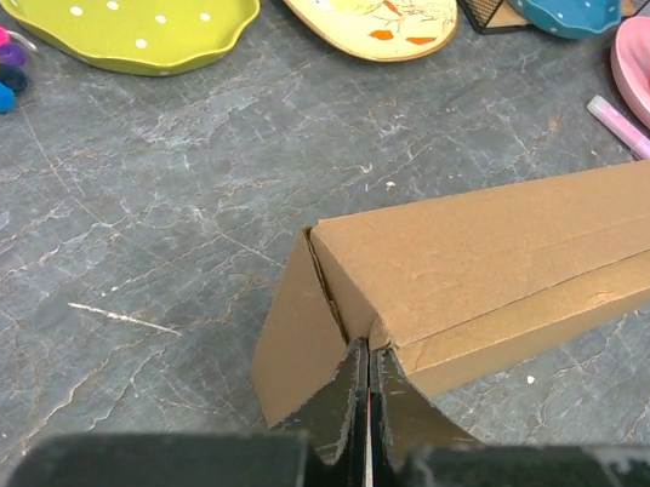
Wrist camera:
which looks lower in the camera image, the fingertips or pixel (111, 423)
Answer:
pixel (111, 423)
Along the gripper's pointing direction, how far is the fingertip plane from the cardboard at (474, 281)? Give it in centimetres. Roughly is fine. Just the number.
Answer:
2
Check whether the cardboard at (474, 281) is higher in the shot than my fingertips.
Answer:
yes
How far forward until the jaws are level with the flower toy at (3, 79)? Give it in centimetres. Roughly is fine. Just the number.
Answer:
22
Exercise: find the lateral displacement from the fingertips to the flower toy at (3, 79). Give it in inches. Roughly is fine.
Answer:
left: 9
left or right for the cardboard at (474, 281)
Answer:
right
